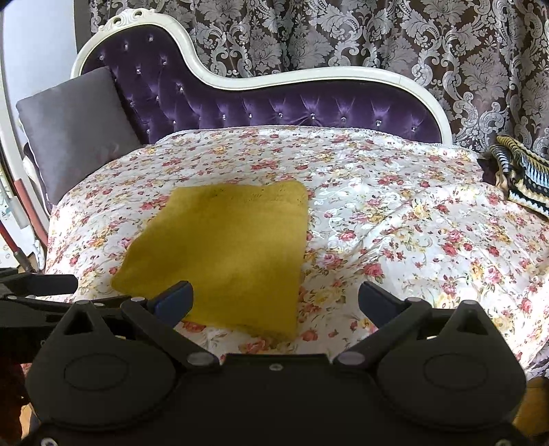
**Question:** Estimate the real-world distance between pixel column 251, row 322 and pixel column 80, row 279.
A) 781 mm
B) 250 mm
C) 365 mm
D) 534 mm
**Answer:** B) 250 mm

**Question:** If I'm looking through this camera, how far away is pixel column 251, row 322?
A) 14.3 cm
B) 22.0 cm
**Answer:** B) 22.0 cm

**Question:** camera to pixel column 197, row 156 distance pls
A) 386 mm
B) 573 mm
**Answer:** B) 573 mm

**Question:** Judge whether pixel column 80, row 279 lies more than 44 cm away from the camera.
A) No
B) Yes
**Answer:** A) No

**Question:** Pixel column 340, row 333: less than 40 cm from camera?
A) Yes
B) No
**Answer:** A) Yes

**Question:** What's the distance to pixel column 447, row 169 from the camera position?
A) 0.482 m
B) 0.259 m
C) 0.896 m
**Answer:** A) 0.482 m

